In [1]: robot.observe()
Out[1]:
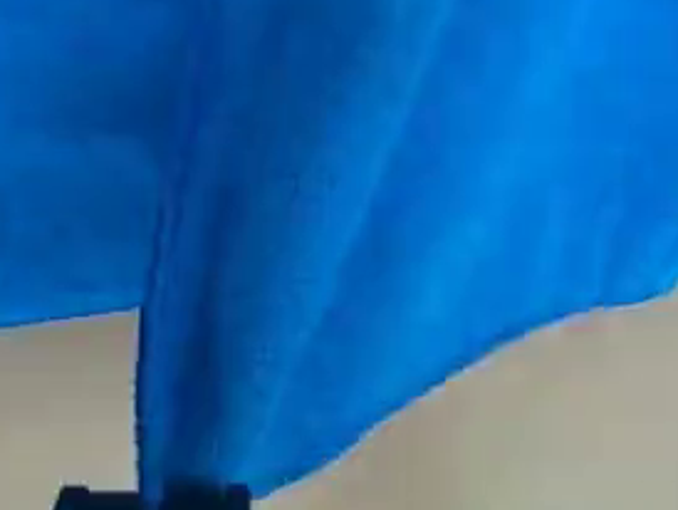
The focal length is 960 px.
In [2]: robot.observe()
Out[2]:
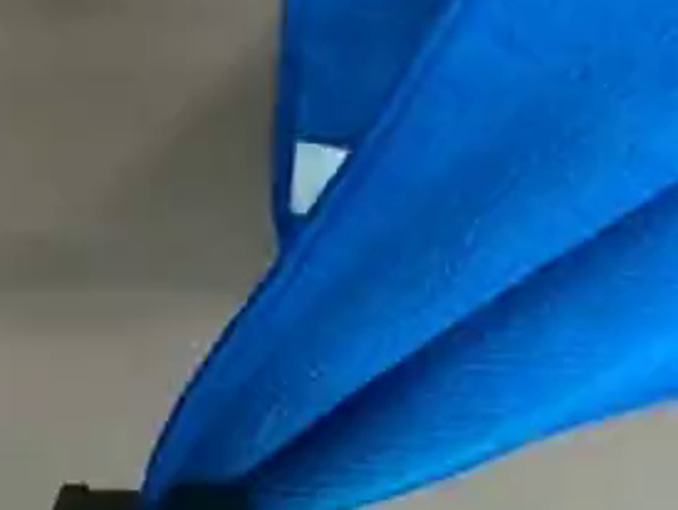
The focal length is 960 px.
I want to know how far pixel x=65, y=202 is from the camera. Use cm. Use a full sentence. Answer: Seen from the camera, pixel x=65, y=202 lies at a depth of 26.9 centimetres.
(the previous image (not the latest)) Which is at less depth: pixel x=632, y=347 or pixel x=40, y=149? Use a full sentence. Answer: Comparing pixel x=632, y=347 and pixel x=40, y=149, the smaller distance from the camera belongs to pixel x=40, y=149.
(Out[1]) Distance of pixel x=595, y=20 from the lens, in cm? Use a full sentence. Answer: The camera's distance to pixel x=595, y=20 comes out to 32.1 centimetres.
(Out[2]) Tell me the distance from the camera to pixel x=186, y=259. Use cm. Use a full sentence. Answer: Looking through the camera, pixel x=186, y=259 is about 28.3 centimetres away.
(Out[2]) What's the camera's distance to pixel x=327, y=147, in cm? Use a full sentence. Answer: From the look of it, pixel x=327, y=147 is 26.3 centimetres from the camera.
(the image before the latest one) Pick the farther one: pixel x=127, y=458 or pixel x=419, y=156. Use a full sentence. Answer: Depth comparison of pixel x=127, y=458 and pixel x=419, y=156: the farther is pixel x=127, y=458.
